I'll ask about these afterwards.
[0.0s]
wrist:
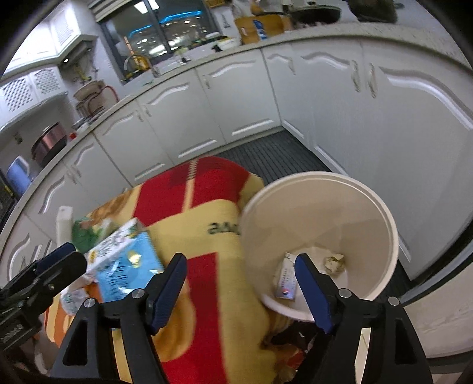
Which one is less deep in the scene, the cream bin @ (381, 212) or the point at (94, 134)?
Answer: the cream bin @ (381, 212)
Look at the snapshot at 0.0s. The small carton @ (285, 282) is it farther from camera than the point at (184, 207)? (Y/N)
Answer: Y
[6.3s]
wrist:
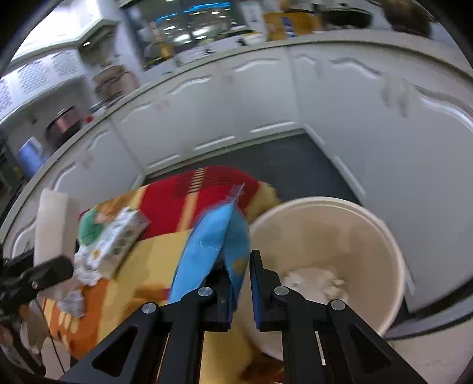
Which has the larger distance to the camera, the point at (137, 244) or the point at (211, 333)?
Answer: the point at (137, 244)
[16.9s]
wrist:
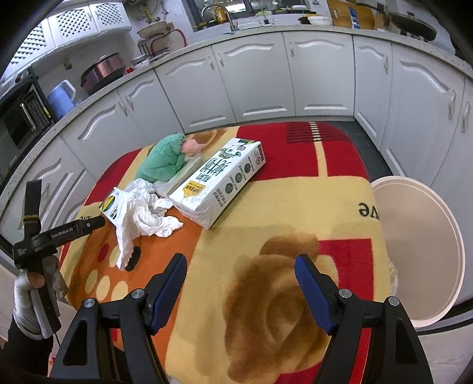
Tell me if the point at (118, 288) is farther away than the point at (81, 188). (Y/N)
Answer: N
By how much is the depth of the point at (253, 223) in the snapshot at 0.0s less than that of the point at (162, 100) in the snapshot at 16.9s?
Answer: 76.8cm
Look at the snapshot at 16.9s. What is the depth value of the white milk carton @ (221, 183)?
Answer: 18.0cm
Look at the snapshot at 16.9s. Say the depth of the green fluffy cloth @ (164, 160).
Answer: 22.1cm
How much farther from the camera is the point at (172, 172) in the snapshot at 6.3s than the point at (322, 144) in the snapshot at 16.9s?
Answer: 121.0cm
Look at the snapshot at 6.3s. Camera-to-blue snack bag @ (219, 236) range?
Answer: 8.6cm
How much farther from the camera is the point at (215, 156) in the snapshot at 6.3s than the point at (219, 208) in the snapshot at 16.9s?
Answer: 121.1cm
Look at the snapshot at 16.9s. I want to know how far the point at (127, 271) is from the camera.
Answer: 18.8cm
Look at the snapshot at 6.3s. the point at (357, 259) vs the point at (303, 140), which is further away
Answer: the point at (303, 140)
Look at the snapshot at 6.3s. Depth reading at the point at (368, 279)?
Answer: 26.7cm
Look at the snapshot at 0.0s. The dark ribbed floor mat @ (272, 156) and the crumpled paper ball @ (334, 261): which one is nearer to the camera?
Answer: the crumpled paper ball
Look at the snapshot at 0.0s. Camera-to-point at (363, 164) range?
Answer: 55.1cm
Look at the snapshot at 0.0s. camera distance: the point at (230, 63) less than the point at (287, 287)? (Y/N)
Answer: N
